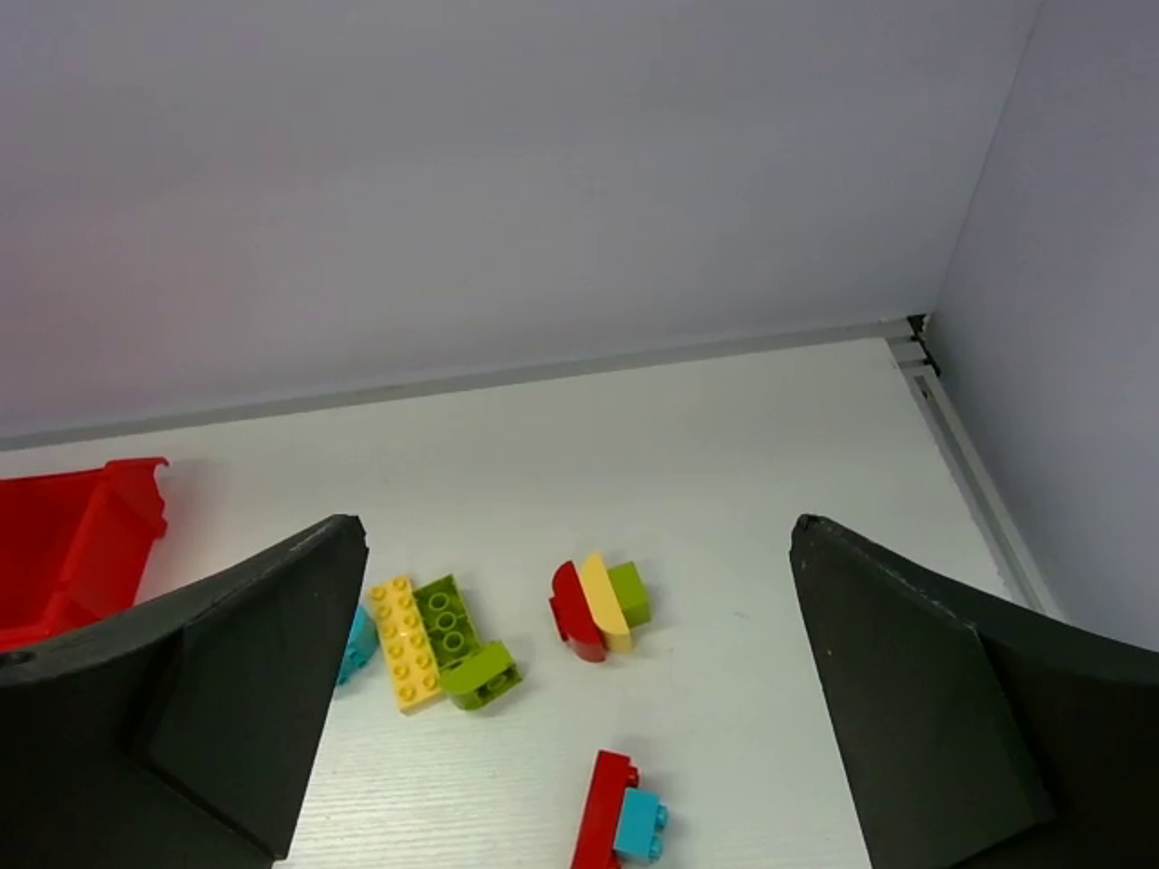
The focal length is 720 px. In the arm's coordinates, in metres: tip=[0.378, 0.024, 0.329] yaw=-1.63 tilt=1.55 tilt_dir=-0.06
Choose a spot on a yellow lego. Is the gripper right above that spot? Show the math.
Yellow lego: at (408, 652)
Where the gripper would land: (641, 829)
Error right in the picture ≈ -0.152 m
Error up in the picture ≈ 0.113 m
Picture right, in the arm's axes = (cos(yaw), sin(yaw)) = (cos(-1.63), sin(-1.63)) = (-0.059, -0.998)
Picture up, in the arm's axes = (-sin(yaw), cos(yaw)) = (0.998, -0.059)
Move = error right × picture right + error up × picture up = -0.152 × (-0.059, -0.998) + 0.113 × (0.998, -0.059) = (0.122, 0.145) m
New position = tip + move = (0.378, 0.024) + (0.122, 0.145) = (0.500, 0.169) m
Length of the move = √(0.122² + 0.145²) = 0.189 m
Lined up (within 0.02 m)? 0.189 ≥ 0.02, so no
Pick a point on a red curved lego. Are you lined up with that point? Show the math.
Red curved lego: at (582, 634)
Where the gripper would land: (641, 829)
Error right in the picture ≈ -0.032 m
Error up in the picture ≈ 0.111 m
Picture right, in the arm's axes = (cos(yaw), sin(yaw)) = (cos(-1.63), sin(-1.63)) = (-0.059, -0.998)
Picture up, in the arm's axes = (-sin(yaw), cos(yaw)) = (0.998, -0.059)
Move = error right × picture right + error up × picture up = -0.032 × (-0.059, -0.998) + 0.111 × (0.998, -0.059) = (0.113, 0.025) m
New position = tip + move = (0.378, 0.024) + (0.113, 0.025) = (0.491, 0.049) m
Length of the move = √(0.113² + 0.025²) = 0.116 m
Lined up (within 0.02 m)? 0.116 ≥ 0.02, so no
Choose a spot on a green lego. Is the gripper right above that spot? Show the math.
Green lego: at (629, 589)
Where the gripper would land: (641, 829)
Error right in the picture ≈ 0.000 m
Error up in the picture ≈ 0.140 m
Picture right, in the arm's axes = (cos(yaw), sin(yaw)) = (cos(-1.63), sin(-1.63)) = (-0.059, -0.998)
Picture up, in the arm's axes = (-sin(yaw), cos(yaw)) = (0.998, -0.059)
Move = error right × picture right + error up × picture up = 0.000 × (-0.059, -0.998) + 0.140 × (0.998, -0.059) = (0.140, -0.008) m
New position = tip + move = (0.378, 0.024) + (0.140, -0.008) = (0.518, 0.016) m
Length of the move = √(0.140² + (-0.008)²) = 0.140 m
Lined up (within 0.02 m)? 0.140 ≥ 0.02, so no
